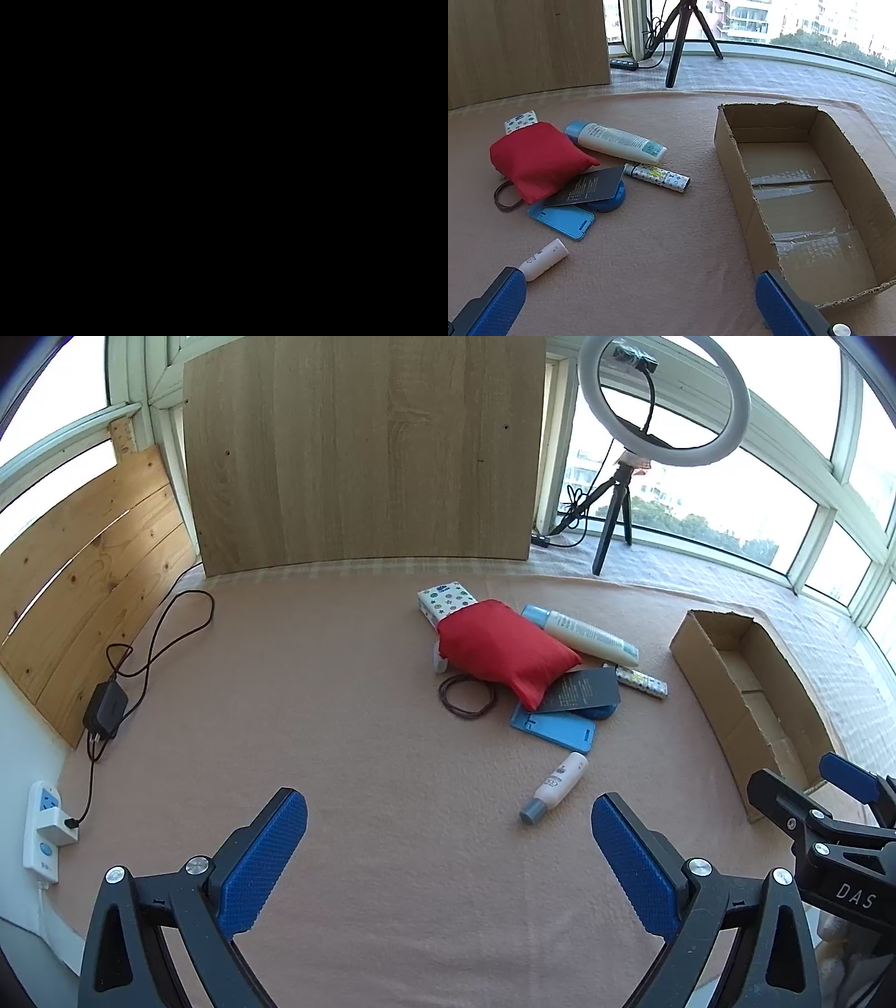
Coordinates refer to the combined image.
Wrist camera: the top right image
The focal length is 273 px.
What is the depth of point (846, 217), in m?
0.272
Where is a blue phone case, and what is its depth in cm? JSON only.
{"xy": [563, 221], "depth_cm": 29.9}
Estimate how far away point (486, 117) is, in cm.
46.8
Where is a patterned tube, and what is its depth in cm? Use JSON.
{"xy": [660, 178], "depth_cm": 32.1}
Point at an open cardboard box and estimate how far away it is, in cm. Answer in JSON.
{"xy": [731, 150], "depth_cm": 28.1}
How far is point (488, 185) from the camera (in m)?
0.347
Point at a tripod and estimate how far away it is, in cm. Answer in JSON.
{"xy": [684, 17], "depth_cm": 43.0}
